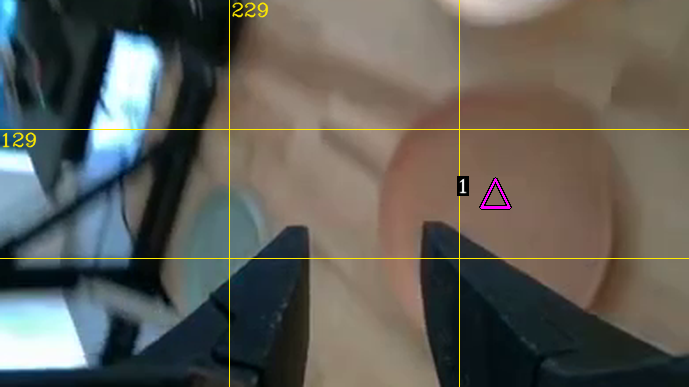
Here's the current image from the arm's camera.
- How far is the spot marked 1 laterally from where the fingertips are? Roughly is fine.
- 0.12 m right
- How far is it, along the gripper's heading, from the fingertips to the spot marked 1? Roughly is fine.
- Approx. 0.28 m
